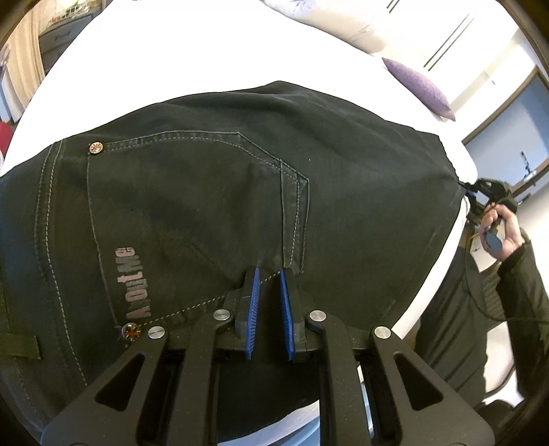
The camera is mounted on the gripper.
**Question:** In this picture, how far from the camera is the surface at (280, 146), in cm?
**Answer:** The camera sees the surface at (280, 146) at a depth of 17.1 centimeters.

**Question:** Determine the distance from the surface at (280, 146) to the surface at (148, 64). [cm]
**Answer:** Measured in 3D, the distance from the surface at (280, 146) to the surface at (148, 64) is 28.7 centimeters.

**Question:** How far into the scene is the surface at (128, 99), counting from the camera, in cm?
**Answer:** Measured from the camera, the surface at (128, 99) is 18.6 centimeters away.

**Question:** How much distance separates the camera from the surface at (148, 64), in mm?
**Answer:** The z-distance from the camera to the surface at (148, 64) is 226 millimeters.

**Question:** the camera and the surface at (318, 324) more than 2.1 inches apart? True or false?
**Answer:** True.

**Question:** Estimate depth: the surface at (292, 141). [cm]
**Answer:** In camera coordinates, the surface at (292, 141) has a depth of 17.7 centimeters.

